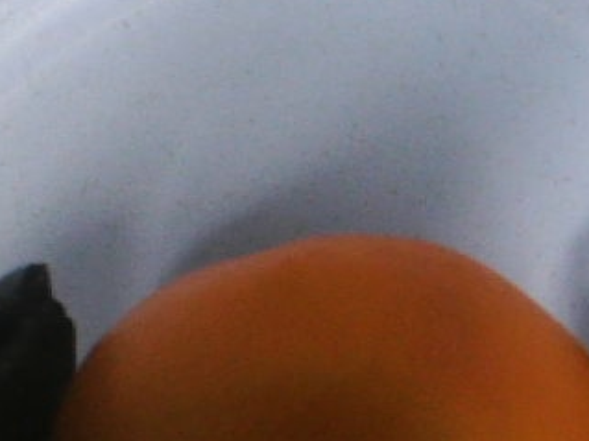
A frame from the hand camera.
From the viewpoint of this photo, the surface at 104,220 is 16.1 centimeters away.
The estimated depth of the surface at 399,11 from the camera is 16.4 centimeters.
How much farther the surface at 582,119 is than the surface at 250,392 from the camera: 7.0 centimeters.
The image puts the surface at 410,69 at a depth of 16.2 centimeters.
The real-world distance between the surface at 545,272 and the surface at 250,392 is approximately 8.0 centimeters.
The distance between the lens and the surface at 545,272 is 15.2 centimeters.
Between the surface at 104,220 and the surface at 399,11, the distance is 6.5 centimeters.
